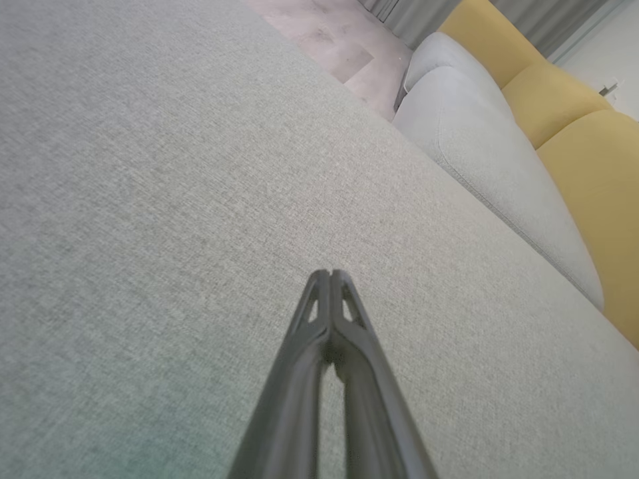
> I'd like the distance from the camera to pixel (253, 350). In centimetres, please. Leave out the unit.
13.7
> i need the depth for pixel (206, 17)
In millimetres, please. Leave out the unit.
292
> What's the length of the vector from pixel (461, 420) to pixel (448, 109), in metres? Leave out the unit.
0.810
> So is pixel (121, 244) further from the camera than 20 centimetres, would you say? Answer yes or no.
No.
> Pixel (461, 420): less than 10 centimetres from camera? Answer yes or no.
No.
